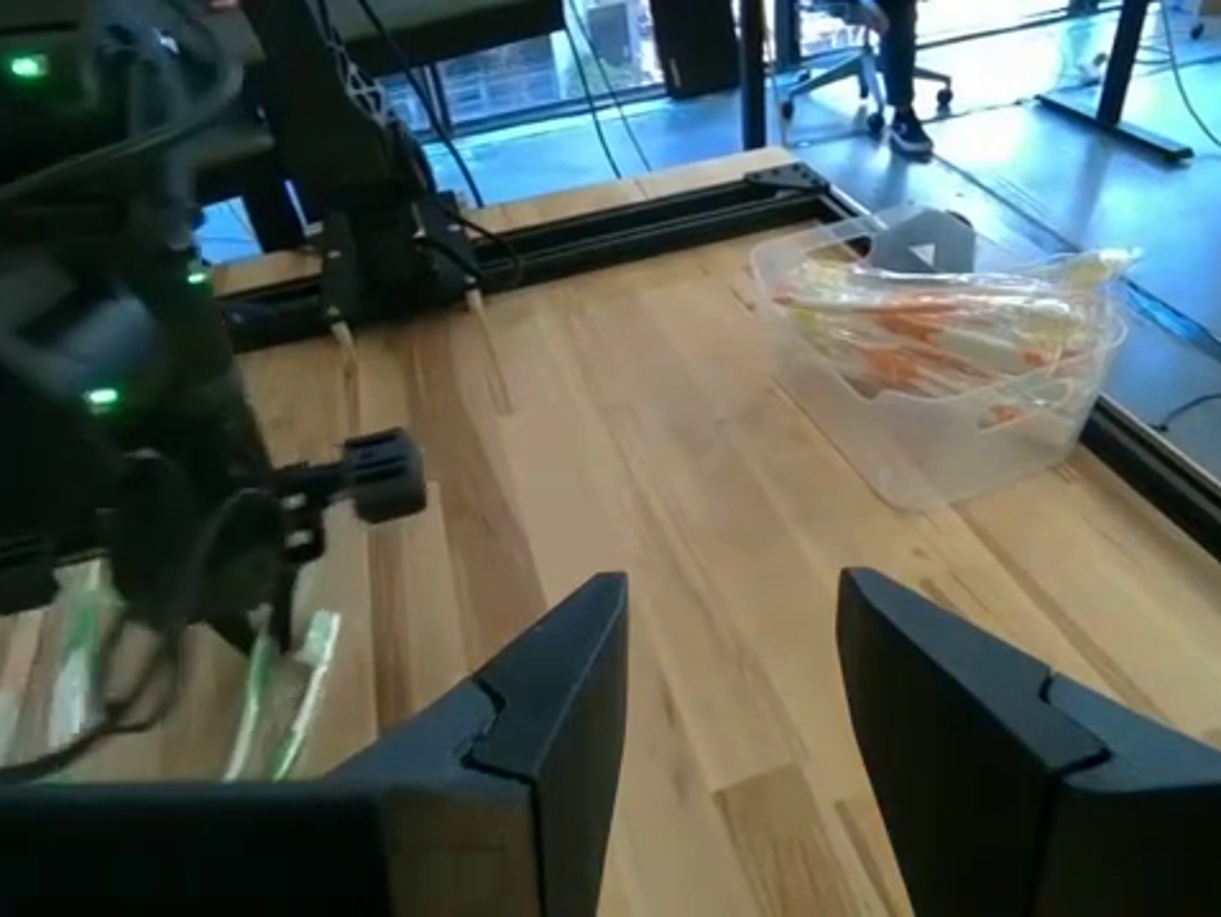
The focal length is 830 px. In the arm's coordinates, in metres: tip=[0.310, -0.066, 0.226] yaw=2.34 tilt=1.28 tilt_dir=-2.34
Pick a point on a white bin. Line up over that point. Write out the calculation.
White bin: pixel (925, 453)
Spot straight below the gripper: below the image
Gap right in the image: about 0.098 m
Gap up in the image: about 0.258 m
Image right, in the arm's axes = (cos(yaw), sin(yaw)) = (cos(2.34), sin(2.34)) = (-0.696, 0.718)
Image up, in the arm's axes = (-sin(yaw), cos(yaw)) = (-0.718, -0.696)
Move = gap right * image right + gap up * image up = 0.098 * (-0.696, 0.718) + 0.258 * (-0.718, -0.696) = (-0.253, -0.109) m
Target = tip + move = (0.310, -0.066) + (-0.253, -0.109) = (0.057, -0.175) m
Length of the move = sqrt((-0.253)^2 + (-0.109)^2) = 0.275 m
Lined up before the move (within 0.02 m)? 0.275 >= 0.02, so no
